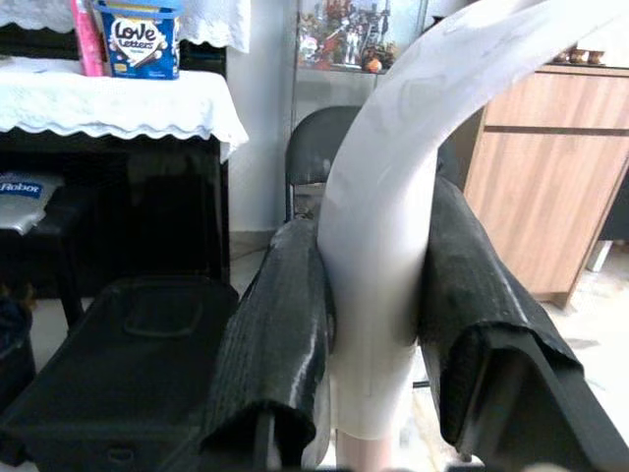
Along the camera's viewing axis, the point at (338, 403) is 3.7in out.
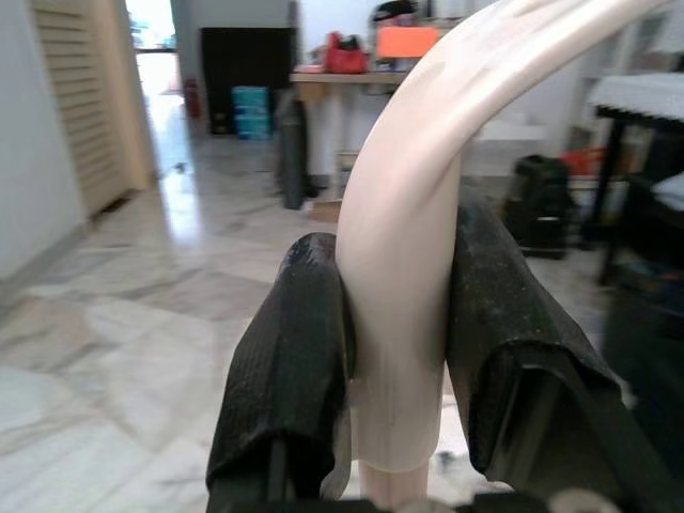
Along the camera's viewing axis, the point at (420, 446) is 3.8in out.
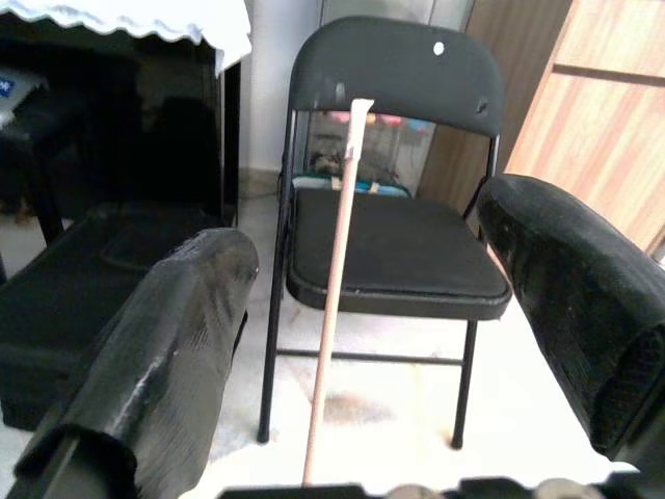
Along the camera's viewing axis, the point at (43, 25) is 28.8in out.
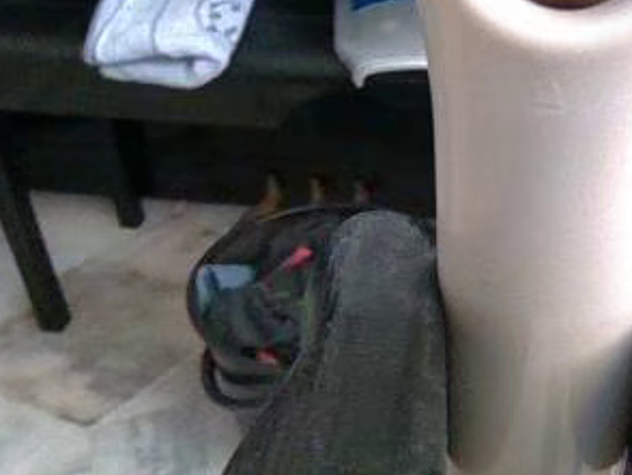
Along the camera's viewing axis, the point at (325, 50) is 35.1in out.
